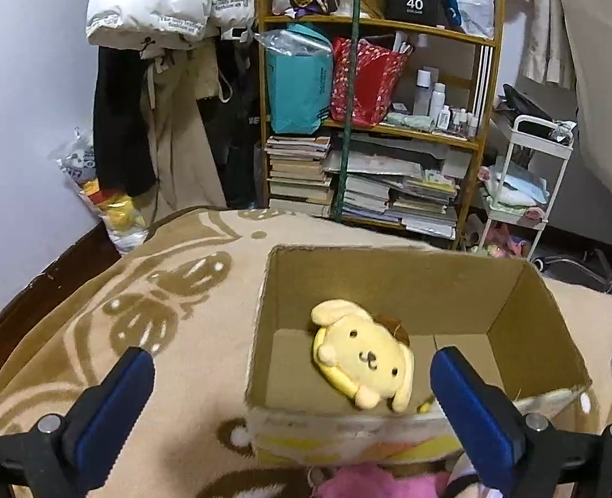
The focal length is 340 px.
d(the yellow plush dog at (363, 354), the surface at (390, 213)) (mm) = 914
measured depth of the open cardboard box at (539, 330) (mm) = 246
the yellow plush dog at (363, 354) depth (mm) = 264
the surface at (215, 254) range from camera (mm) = 458
